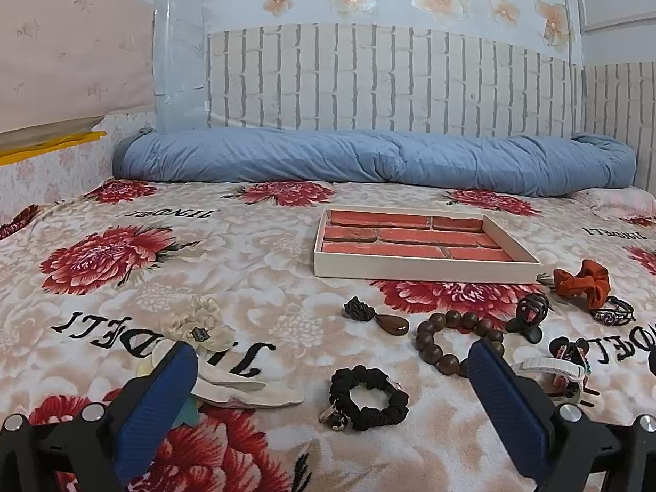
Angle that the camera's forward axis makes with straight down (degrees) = 67
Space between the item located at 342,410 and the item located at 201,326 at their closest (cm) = 10.4
